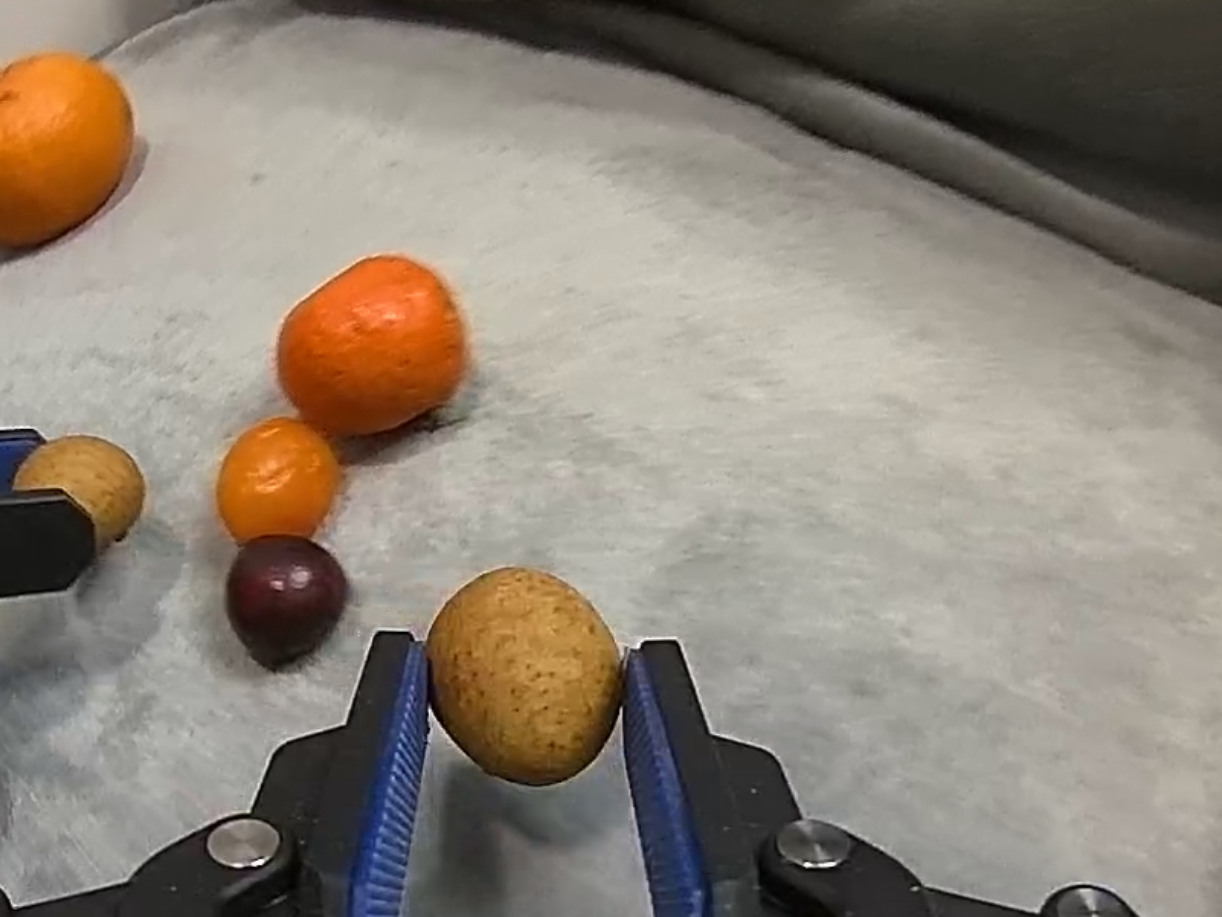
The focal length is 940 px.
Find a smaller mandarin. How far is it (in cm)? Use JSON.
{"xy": [281, 473], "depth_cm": 17.8}
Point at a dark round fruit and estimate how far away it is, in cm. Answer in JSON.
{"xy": [290, 591], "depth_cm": 16.3}
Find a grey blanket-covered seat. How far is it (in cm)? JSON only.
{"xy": [977, 66], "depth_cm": 21.3}
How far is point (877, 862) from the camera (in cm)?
7.4
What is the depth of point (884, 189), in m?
0.23
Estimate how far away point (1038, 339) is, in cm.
19.2
